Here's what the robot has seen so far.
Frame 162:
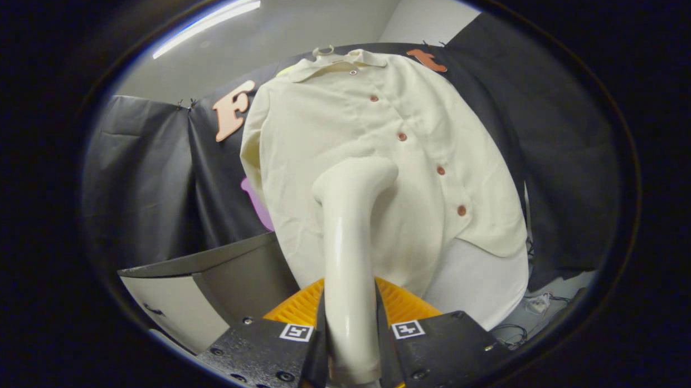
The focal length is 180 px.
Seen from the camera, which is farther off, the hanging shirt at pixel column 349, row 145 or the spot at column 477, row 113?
That's the spot at column 477, row 113.

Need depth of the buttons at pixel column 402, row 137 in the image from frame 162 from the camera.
Estimated at 26.6 cm.

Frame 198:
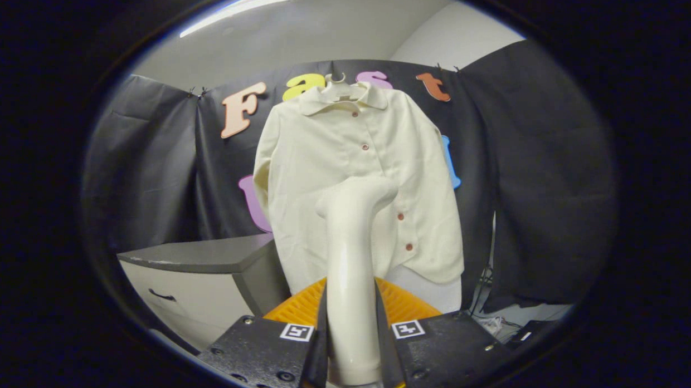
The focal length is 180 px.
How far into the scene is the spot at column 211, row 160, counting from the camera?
The spot at column 211, row 160 sits about 69.6 cm away.

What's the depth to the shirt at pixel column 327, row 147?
About 37.8 cm from the camera.

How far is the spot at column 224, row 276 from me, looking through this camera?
It's about 19.0 cm away.

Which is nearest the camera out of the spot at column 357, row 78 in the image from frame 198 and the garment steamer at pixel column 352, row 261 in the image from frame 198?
The garment steamer at pixel column 352, row 261 in the image from frame 198 is closer to the camera.

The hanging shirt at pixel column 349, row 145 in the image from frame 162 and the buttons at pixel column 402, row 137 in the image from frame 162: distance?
About 8.5 cm apart.

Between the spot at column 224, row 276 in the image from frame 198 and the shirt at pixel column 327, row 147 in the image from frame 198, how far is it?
It comes to 33.7 cm.

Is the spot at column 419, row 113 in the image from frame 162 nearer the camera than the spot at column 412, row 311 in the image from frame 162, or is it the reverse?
I'd say the spot at column 412, row 311 in the image from frame 162.

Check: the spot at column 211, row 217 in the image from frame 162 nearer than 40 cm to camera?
No.

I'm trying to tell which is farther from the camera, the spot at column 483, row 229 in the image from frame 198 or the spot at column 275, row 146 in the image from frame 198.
Looks like the spot at column 483, row 229 in the image from frame 198.

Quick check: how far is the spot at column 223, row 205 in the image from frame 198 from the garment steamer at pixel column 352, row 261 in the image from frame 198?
It comes to 81.6 cm.

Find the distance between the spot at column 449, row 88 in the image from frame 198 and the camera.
It's about 82.5 cm away.

